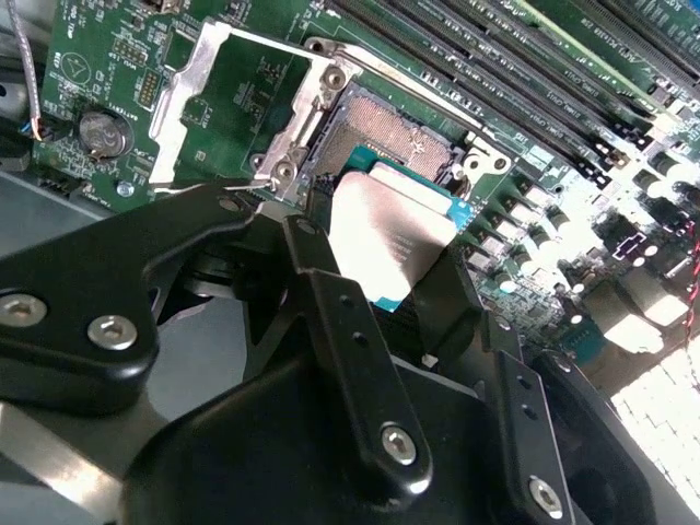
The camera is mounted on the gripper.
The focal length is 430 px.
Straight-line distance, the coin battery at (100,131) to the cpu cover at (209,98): 5cm.
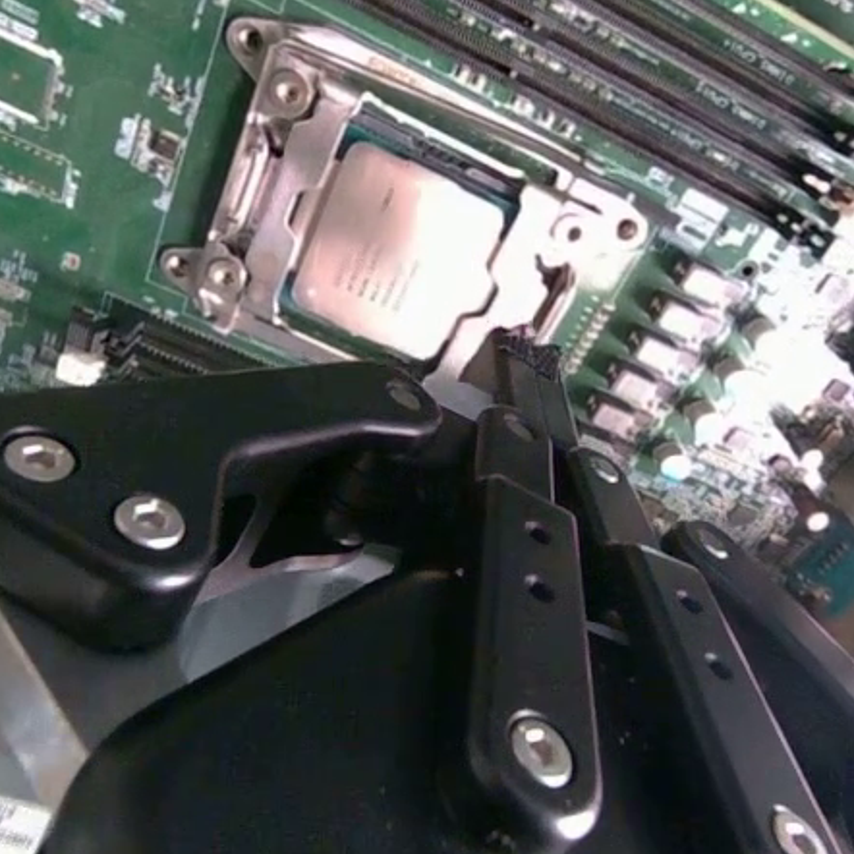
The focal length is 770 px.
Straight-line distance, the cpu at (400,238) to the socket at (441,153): 2cm.
